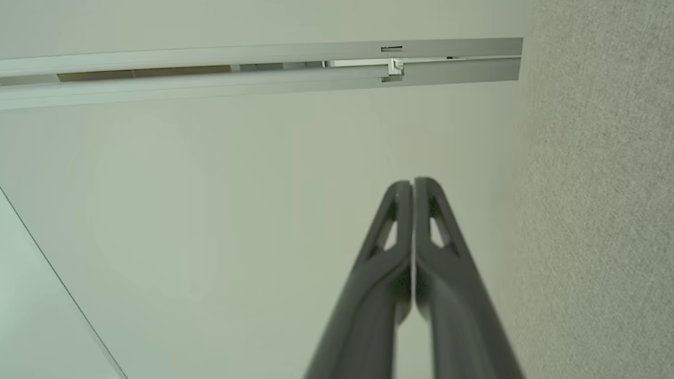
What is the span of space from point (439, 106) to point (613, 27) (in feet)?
1.774

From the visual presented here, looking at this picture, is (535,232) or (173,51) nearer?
(535,232)

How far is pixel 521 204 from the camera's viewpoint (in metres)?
0.393

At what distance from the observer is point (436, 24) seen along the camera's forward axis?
665 mm

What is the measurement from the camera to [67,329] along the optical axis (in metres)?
1.193

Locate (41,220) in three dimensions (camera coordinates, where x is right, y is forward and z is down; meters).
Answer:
(-0.601, 0.987, 0.062)

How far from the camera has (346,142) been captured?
0.808 meters

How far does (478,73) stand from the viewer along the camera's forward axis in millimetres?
705

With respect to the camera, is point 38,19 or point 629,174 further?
point 38,19

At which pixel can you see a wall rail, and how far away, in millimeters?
(185,71), 774 millimeters

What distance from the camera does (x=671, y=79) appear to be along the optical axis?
0.169 m

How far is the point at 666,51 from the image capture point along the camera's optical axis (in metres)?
0.171

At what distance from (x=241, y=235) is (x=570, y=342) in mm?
762

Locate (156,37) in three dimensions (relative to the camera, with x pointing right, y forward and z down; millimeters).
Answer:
(-286, 731, -244)

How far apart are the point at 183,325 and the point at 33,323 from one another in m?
0.368

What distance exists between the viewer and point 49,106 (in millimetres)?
823

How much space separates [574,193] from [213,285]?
0.931 metres
